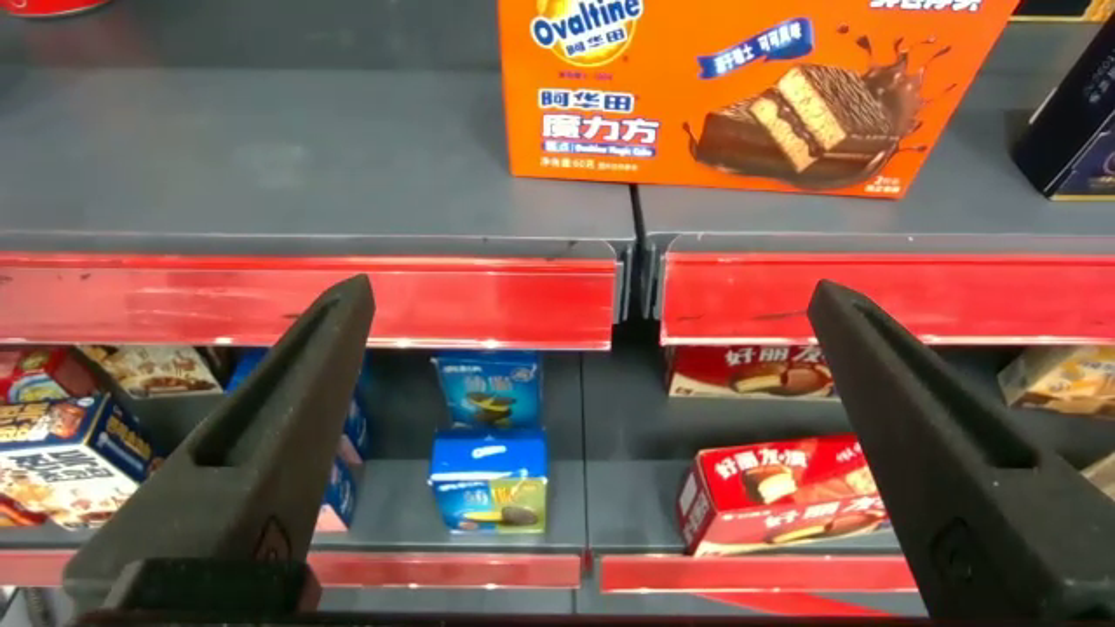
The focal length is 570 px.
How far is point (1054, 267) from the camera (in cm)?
24.0
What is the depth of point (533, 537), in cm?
55.6
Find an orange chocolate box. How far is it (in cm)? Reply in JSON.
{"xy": [750, 87], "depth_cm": 22.5}
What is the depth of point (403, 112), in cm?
30.4
